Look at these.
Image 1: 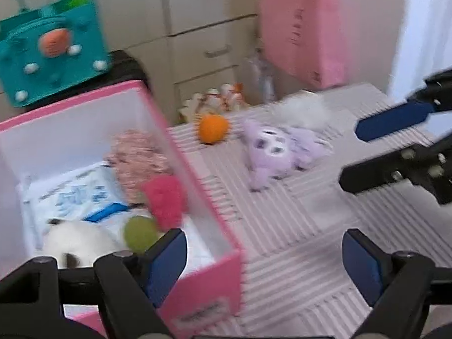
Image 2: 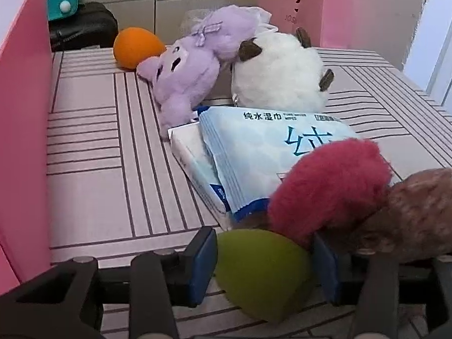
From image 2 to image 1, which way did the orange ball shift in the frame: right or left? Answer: right
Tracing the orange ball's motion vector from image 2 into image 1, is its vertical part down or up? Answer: down
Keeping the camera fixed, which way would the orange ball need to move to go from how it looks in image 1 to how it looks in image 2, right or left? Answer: left
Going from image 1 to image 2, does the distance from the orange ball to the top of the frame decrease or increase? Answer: decrease
